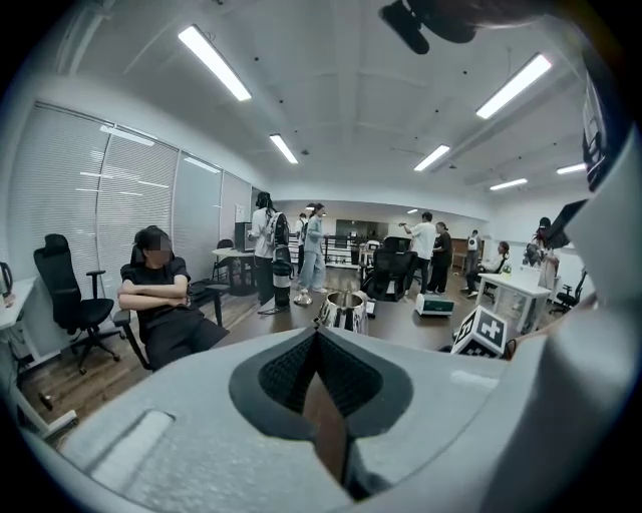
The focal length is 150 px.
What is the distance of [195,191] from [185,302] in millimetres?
2374

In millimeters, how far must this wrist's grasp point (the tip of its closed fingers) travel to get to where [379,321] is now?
579

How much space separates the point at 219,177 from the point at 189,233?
4.434 feet

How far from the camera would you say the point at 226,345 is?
379mm

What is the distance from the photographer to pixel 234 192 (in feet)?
10.356

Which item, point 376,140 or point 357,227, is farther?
point 357,227

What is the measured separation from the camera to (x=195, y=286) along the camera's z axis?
83.74 inches

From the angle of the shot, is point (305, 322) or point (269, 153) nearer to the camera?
point (305, 322)

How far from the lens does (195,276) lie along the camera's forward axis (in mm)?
2274

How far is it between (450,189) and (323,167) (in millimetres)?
4196

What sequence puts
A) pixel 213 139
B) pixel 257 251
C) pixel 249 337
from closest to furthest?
pixel 249 337, pixel 257 251, pixel 213 139

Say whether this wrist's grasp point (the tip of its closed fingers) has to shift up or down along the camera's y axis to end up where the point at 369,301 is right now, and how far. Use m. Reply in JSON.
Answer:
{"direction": "down", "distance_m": 0.187}

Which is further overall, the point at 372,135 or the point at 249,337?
the point at 372,135

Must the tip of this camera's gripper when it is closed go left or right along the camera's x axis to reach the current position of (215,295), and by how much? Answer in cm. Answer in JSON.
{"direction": "left", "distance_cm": 69.8}

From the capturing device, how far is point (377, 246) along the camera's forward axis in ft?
11.646

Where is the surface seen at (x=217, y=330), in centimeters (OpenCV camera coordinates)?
(-56.6, 41.9, 70.0)

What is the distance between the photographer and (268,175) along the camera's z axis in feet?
15.098

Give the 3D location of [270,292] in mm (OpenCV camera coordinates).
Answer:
(-666, 508, 1993)

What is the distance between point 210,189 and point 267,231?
1861mm

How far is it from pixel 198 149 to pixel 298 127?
2.437m

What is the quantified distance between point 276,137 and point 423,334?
3373 mm

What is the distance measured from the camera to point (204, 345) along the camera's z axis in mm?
587

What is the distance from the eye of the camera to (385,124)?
2697 mm

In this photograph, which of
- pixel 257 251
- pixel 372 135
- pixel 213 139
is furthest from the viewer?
pixel 372 135

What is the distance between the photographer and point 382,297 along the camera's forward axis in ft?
5.629

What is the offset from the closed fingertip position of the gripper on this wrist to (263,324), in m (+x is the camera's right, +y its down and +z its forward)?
(-0.216, 0.206, 0.410)

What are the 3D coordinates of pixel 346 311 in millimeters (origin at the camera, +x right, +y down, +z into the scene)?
(66, 135, 347)
